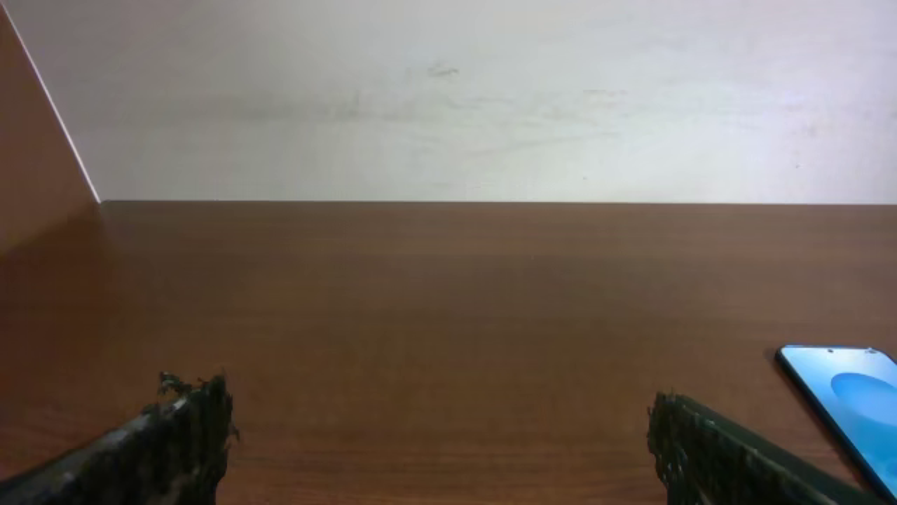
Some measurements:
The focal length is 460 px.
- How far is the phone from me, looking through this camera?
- about 32.4 cm
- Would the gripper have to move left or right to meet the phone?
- right
